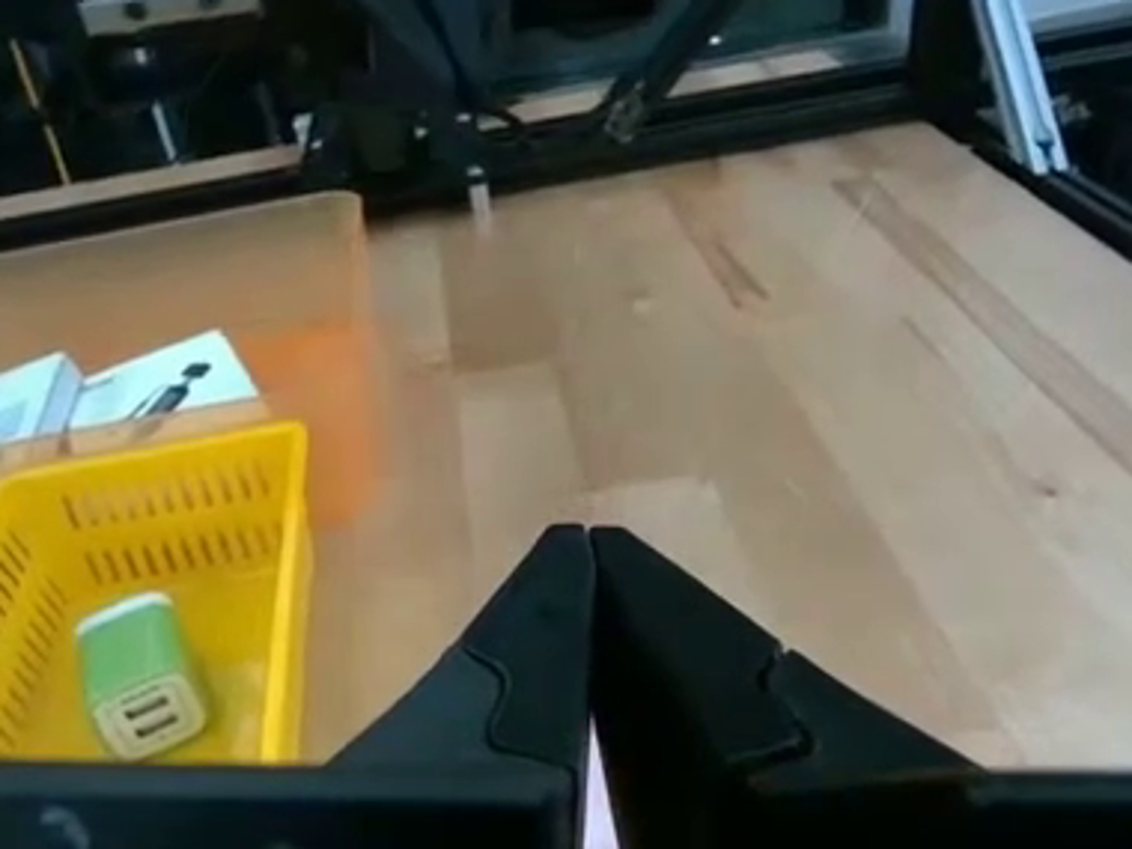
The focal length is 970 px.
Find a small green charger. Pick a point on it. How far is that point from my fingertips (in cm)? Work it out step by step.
Where the fingertips would meet: at (587, 576), depth ≈ 11.0 cm
Small green charger: at (147, 707), depth ≈ 28.3 cm
Forward = object depth − fingertip depth = 28.3 − 11.0 = 17.3 cm
Right of the fingertips ≈ -11.3 cm
Down from the fingertips ≈ 6.9 cm
Distance = √(forward² + right² + down²) = √(17.3² + (-11.3)² + 6.9²) = 21.8 cm
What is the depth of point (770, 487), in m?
0.356
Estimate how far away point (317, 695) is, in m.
0.307
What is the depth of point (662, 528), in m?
0.347
